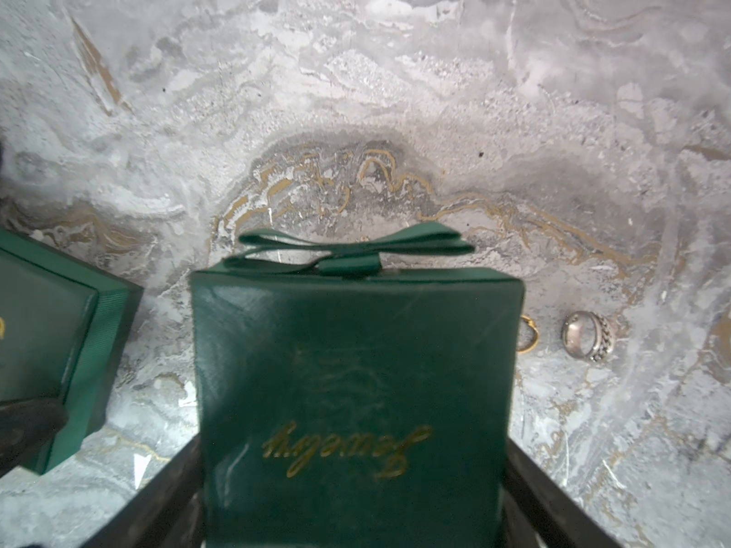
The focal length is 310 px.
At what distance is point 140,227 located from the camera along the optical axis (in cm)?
16.2

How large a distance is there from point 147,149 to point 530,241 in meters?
0.208

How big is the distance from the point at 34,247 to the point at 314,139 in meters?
0.148

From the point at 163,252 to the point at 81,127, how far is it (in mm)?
79

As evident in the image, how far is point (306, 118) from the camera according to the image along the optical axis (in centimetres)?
15.9

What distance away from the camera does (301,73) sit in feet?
0.517

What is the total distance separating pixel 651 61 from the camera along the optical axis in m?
0.155

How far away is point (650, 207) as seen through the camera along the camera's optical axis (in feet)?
0.520

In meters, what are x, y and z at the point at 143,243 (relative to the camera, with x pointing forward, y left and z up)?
(0.163, 0.122, 0.016)

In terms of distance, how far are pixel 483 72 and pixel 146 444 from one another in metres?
0.259

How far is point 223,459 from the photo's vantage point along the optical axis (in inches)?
3.16

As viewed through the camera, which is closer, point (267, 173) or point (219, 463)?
point (219, 463)

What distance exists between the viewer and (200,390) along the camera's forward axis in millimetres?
77

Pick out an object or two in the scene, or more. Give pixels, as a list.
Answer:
- rings (590,337)
- thin gold ring (528,334)

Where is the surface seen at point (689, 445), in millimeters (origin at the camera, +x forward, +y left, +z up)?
(164, -164, -81)

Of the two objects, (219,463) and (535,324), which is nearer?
(219,463)

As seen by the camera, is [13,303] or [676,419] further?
[676,419]

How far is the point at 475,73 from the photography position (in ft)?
0.514
